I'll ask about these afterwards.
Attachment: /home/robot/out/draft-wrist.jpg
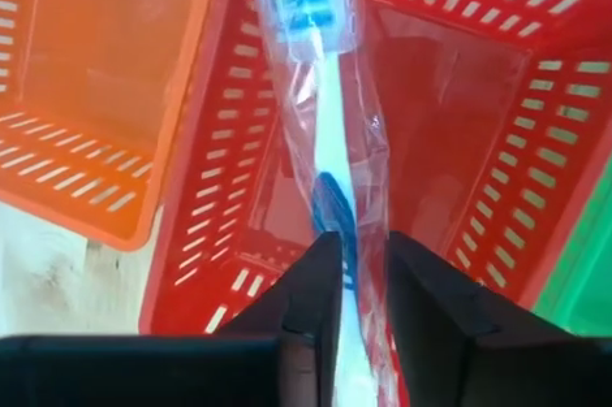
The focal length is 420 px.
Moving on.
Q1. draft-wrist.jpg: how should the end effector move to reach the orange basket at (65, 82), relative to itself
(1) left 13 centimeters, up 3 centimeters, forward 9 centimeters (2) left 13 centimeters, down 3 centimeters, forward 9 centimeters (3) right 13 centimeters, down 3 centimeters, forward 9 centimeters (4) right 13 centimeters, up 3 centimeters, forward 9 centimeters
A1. (1) left 13 centimeters, up 3 centimeters, forward 9 centimeters

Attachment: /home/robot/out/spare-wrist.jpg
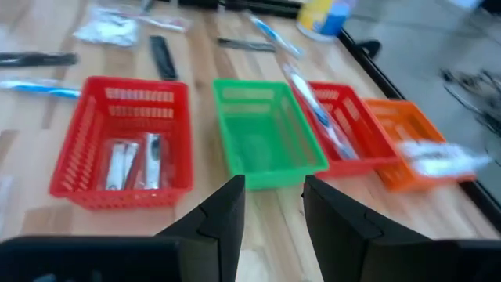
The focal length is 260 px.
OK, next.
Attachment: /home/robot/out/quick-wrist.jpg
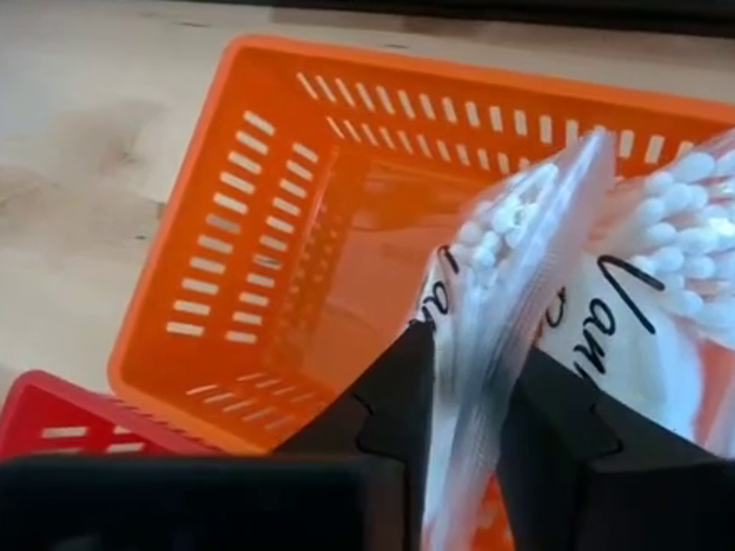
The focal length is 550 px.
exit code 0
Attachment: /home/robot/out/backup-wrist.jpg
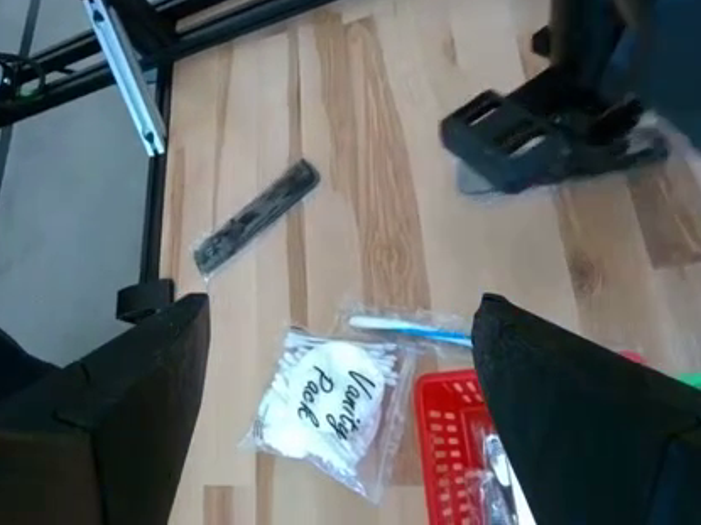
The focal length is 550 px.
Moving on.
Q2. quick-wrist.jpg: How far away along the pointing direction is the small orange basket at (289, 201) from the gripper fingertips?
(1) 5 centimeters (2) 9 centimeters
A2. (2) 9 centimeters

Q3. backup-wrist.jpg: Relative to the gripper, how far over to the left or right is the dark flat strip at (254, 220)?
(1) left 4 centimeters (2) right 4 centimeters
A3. (1) left 4 centimeters

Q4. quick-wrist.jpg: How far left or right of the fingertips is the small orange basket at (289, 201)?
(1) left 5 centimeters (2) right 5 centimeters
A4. (1) left 5 centimeters

